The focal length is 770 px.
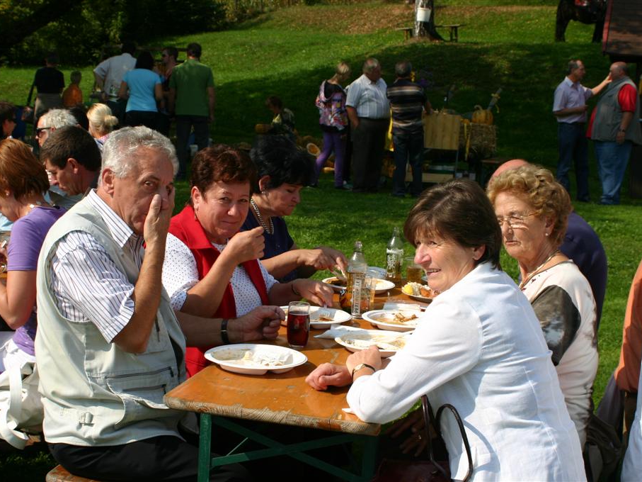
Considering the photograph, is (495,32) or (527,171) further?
(495,32)

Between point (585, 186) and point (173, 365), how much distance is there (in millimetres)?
10507

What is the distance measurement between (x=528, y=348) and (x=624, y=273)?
19.6 ft

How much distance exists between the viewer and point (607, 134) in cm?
1183

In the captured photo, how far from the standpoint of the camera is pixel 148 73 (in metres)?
12.5

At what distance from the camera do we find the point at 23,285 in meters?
3.17

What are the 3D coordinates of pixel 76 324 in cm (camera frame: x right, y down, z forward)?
(-83, 28, 261)

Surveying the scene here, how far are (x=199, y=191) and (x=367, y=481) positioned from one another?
1504 millimetres

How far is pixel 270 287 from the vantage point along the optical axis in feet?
12.8

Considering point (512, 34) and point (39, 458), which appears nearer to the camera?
point (39, 458)

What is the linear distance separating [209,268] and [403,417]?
68.7 inches

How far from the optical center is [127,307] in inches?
101

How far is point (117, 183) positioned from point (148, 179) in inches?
4.6

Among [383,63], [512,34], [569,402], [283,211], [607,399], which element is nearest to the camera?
[569,402]

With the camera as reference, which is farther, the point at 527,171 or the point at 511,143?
the point at 511,143

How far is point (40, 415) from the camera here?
2.98 meters

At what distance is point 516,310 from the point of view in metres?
2.28

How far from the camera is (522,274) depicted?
334cm

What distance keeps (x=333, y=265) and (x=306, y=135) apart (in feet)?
43.2

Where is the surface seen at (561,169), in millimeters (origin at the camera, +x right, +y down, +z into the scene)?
(3863, -1142, 12466)

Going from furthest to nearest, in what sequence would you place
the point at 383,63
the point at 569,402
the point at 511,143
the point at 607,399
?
the point at 383,63, the point at 511,143, the point at 607,399, the point at 569,402

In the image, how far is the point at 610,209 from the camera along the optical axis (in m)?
11.2

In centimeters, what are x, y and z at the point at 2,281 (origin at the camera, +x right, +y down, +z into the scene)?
(-164, 21, 395)
